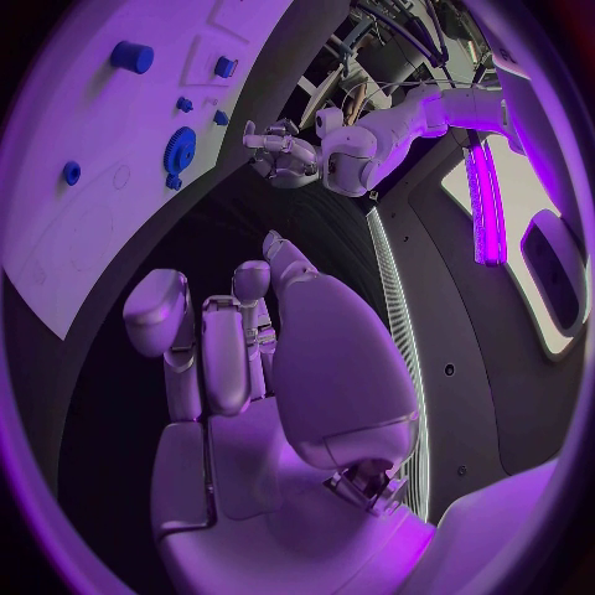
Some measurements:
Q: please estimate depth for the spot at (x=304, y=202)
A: 1.48 metres
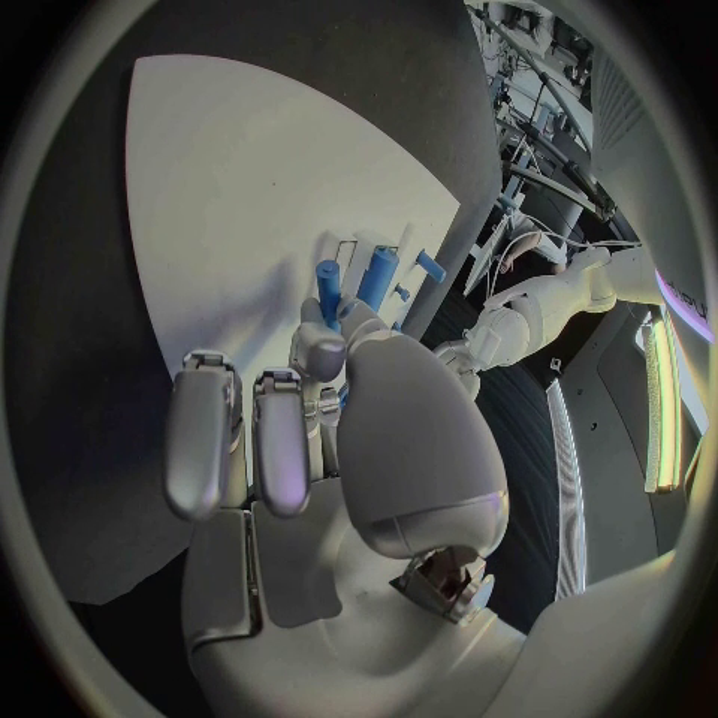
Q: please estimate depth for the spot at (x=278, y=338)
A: 0.16 metres
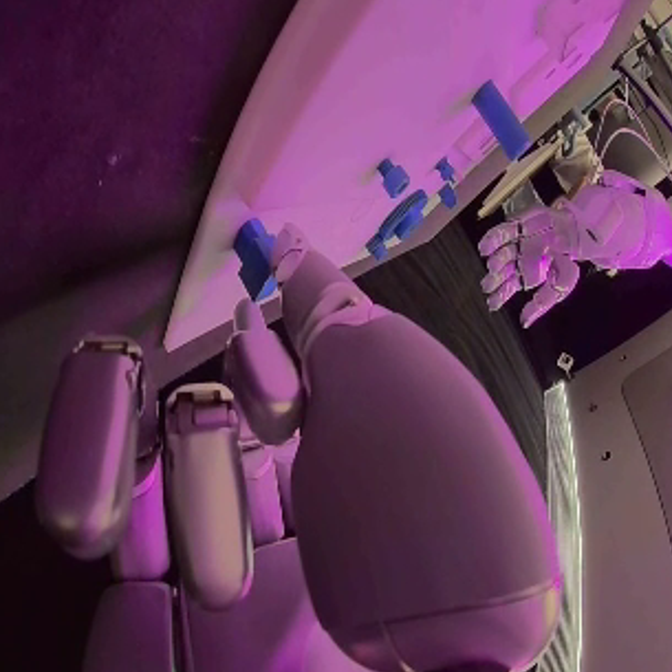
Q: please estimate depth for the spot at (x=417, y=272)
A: 1.56 metres
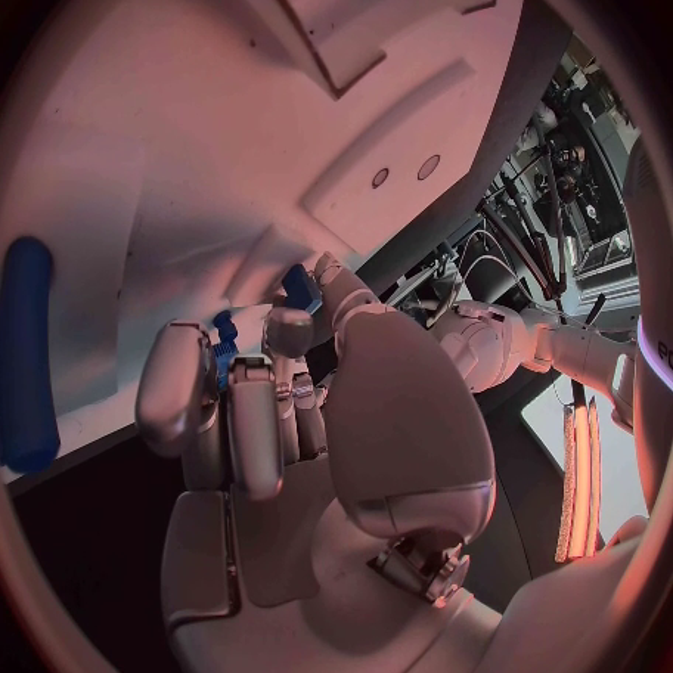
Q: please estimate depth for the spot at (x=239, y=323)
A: 0.16 metres
